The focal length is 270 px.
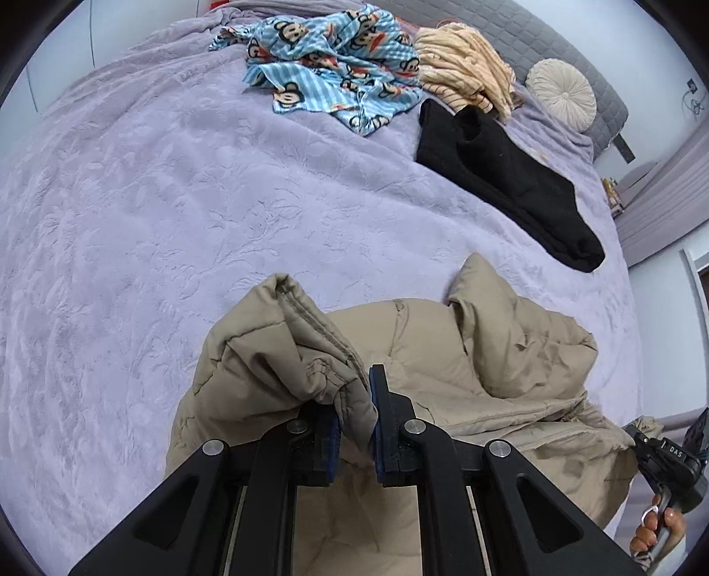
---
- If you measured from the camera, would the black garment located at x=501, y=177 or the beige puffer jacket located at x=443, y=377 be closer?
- the beige puffer jacket
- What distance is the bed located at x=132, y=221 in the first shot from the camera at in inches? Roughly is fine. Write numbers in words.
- eight inches
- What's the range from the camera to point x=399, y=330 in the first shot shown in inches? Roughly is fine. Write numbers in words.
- nine inches
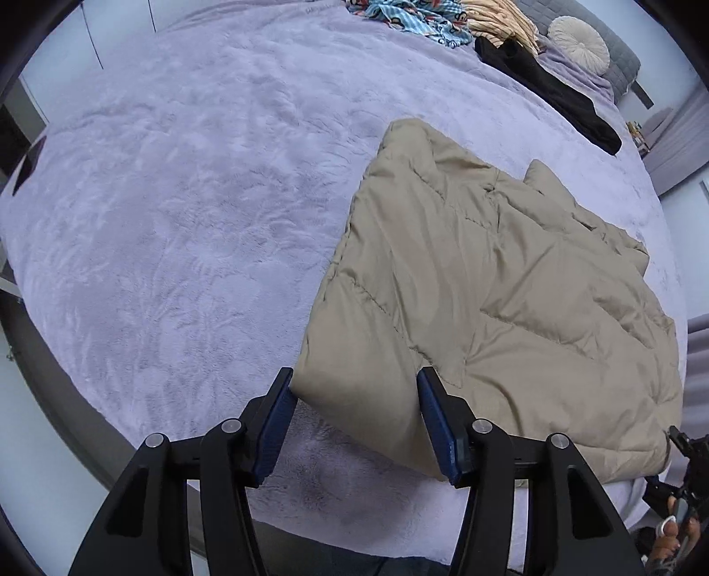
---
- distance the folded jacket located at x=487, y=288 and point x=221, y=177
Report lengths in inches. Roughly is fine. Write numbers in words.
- ten inches
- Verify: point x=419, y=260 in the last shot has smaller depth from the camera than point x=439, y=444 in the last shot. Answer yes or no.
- no
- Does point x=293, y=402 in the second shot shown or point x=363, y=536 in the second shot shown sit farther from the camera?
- point x=363, y=536 in the second shot shown
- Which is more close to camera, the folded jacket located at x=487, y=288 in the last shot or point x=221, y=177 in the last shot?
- the folded jacket located at x=487, y=288 in the last shot
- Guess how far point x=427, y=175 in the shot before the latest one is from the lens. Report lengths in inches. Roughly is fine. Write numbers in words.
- thirteen inches
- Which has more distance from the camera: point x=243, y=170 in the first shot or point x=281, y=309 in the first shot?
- point x=243, y=170 in the first shot
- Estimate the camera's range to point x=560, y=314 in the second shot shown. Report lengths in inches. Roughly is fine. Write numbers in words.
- seven inches
